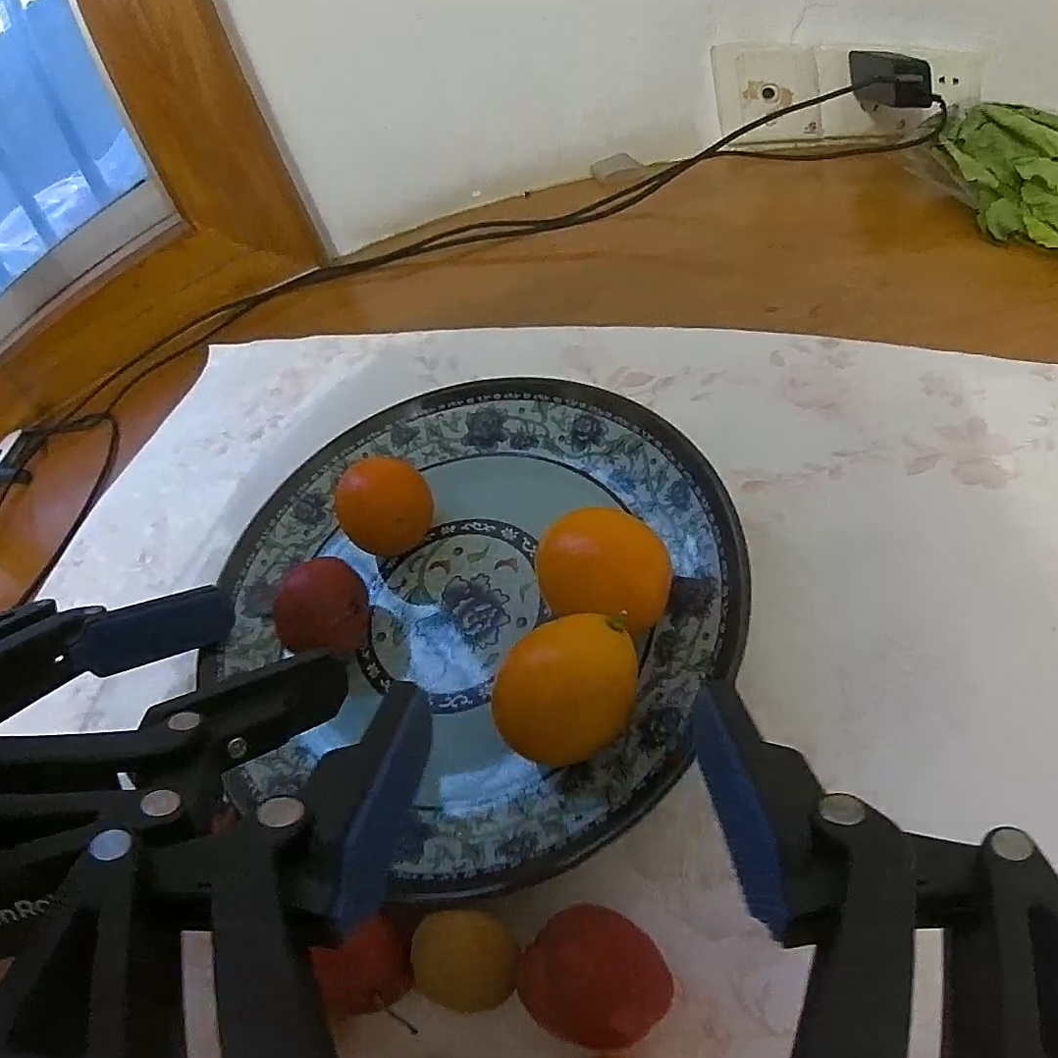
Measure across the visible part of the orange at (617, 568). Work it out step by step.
Real size ~ 3.5 cm
Opposite edges: (537, 549), (670, 581)
Size in the image = sqrt((670 - 537)**2 + (581 - 549)**2) = 137 px
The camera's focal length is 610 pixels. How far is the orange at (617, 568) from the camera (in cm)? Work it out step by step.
Depth = focal length * real size / size in the image = 610 * 3.5 / 137 = 15.6 cm
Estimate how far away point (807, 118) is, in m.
0.378
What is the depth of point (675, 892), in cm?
12.6
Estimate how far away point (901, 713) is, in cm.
13.7
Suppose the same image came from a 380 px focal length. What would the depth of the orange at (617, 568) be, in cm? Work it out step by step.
Depth = focal length * real size / size in the image = 380 * 3.5 / 137 = 9.7 cm
